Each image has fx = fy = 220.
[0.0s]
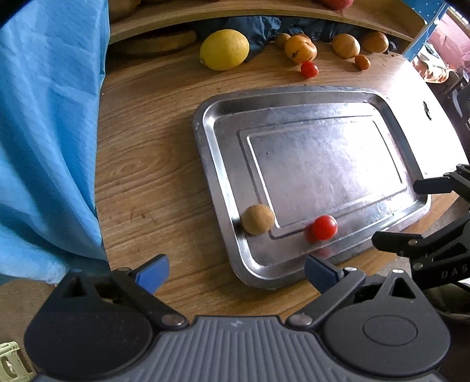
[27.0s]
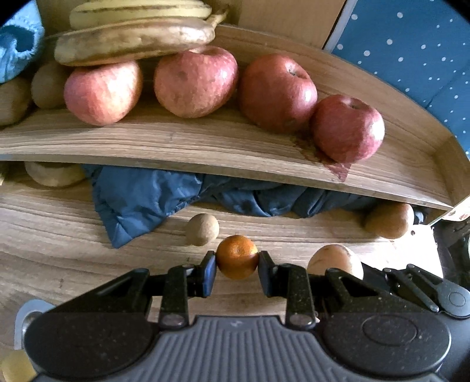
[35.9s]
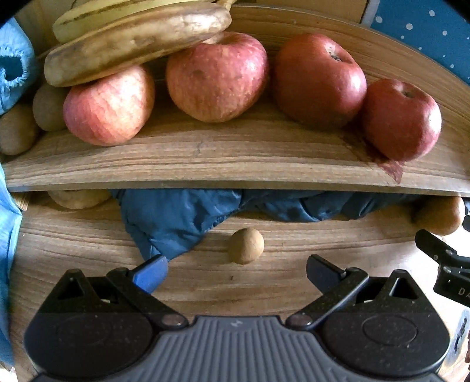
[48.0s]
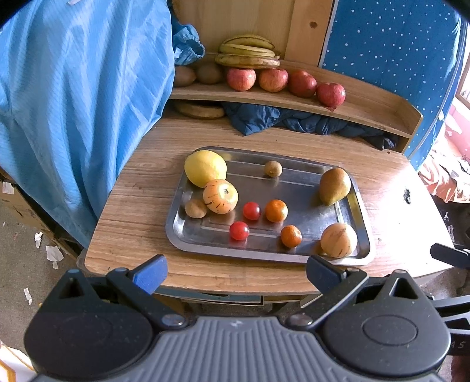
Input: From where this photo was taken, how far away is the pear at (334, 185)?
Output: 31.7 cm.
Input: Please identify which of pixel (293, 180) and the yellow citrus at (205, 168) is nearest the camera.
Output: The yellow citrus at (205, 168).
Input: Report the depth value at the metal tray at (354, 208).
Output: 33.9 cm.
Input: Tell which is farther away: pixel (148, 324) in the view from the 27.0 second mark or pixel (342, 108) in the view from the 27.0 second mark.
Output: Pixel (342, 108) in the view from the 27.0 second mark.
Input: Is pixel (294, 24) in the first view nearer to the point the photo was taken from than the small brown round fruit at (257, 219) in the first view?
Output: No.
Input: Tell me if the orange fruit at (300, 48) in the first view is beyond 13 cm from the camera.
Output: Yes.
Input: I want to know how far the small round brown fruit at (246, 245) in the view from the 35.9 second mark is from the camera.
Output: 15.9 cm.
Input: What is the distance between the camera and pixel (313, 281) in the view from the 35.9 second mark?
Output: 12.2 cm.
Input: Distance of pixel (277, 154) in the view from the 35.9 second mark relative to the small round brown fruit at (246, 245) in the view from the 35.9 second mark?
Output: 6.9 cm.
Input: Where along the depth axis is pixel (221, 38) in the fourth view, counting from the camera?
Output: 40.7 cm.
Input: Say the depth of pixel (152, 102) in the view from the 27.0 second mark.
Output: 16.8 cm.
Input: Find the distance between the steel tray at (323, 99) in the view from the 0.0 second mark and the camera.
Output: 23.7 cm.
